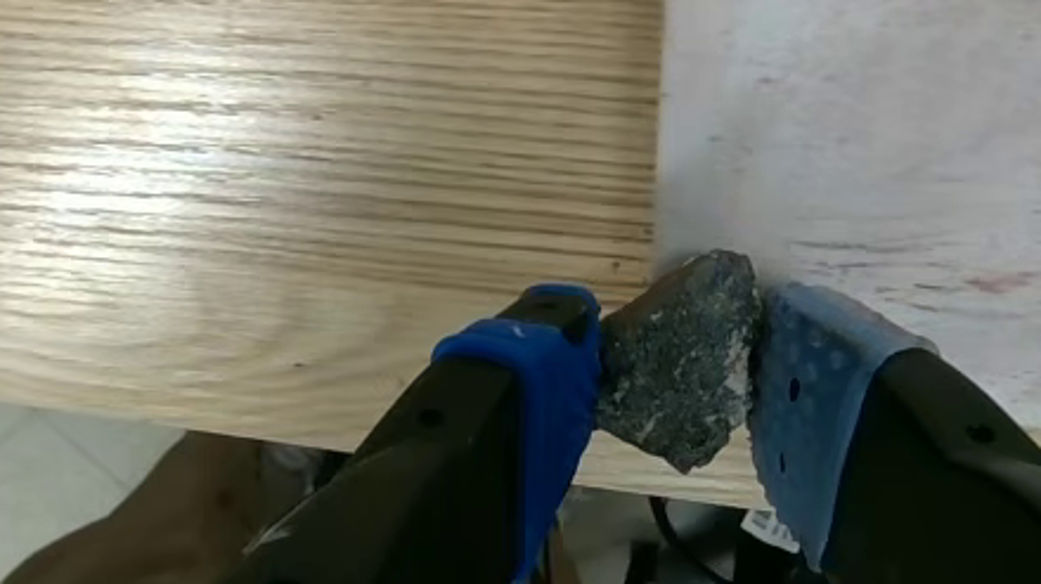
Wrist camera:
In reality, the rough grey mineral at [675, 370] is 0.9in wide.
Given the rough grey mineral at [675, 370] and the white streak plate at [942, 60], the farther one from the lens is the rough grey mineral.
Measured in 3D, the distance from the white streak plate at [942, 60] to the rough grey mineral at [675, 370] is 2.3in.
